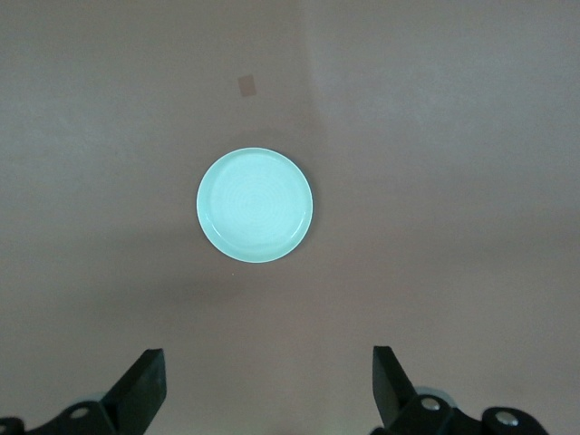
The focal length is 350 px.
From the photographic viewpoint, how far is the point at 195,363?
2.045ft

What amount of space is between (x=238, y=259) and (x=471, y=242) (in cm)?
38.5

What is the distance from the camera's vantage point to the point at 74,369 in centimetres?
62.8

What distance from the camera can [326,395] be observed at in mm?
635

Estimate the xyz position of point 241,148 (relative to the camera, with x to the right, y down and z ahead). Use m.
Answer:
(-0.080, -0.115, 0.551)

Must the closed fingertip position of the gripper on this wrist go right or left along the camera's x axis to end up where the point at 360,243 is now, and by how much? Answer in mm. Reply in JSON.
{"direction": "right", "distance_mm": 121}

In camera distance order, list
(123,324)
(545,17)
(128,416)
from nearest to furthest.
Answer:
(128,416) < (545,17) < (123,324)

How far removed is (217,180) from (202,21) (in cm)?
23.6

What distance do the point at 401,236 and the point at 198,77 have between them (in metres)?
0.41

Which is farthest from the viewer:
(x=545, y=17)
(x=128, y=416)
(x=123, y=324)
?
(x=123, y=324)

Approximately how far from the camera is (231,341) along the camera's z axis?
0.61 metres

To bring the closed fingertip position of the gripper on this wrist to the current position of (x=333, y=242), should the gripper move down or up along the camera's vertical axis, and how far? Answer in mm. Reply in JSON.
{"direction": "up", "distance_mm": 28}

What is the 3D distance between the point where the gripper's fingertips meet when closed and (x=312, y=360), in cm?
49.5

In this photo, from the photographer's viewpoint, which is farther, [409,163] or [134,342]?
[134,342]

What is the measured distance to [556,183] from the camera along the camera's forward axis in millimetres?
553

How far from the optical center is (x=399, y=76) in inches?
20.78

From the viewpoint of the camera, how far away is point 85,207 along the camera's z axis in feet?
1.87

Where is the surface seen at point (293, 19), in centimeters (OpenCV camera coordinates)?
(0.0, -29.7, 51.4)

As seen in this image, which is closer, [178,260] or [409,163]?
[409,163]

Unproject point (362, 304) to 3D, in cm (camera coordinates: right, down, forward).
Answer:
(12.0, 14.3, 60.0)

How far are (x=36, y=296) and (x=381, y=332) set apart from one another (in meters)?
0.60

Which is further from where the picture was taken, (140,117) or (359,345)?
(359,345)

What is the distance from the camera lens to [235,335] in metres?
0.61

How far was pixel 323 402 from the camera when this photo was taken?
63.8 cm

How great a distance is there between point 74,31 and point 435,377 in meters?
0.82

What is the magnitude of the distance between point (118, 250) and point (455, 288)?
57.1 centimetres

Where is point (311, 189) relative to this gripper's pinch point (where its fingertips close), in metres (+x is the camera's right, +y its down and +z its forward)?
(0.040, -0.113, 0.399)
